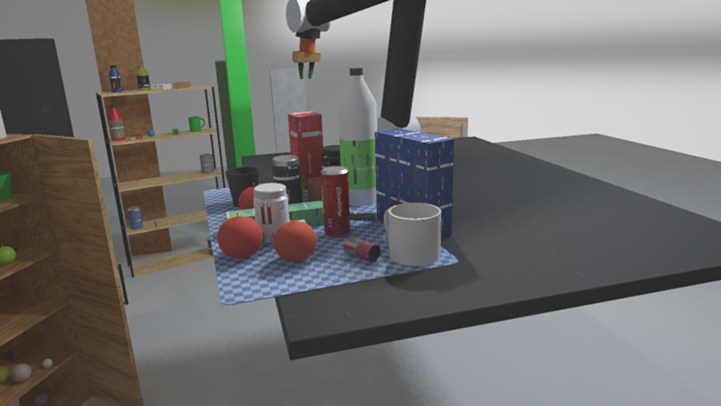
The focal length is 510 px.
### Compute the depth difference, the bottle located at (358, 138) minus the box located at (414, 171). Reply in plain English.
The front-to-back separation from the box located at (414, 171) back to the bottle located at (358, 138) is 18.7 cm.

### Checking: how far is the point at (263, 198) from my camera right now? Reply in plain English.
The depth of the point at (263, 198) is 95.2 cm.

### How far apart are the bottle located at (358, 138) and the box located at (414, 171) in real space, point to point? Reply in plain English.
The vector from the bottle located at (358, 138) to the box located at (414, 171) has a length of 23.1 cm.

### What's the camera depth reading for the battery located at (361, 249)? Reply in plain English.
From the lens, the battery located at (361, 249) is about 88.1 cm away.

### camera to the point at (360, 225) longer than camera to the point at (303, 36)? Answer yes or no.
No.

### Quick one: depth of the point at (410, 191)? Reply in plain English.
The point at (410, 191) has a depth from the camera of 97.7 cm.

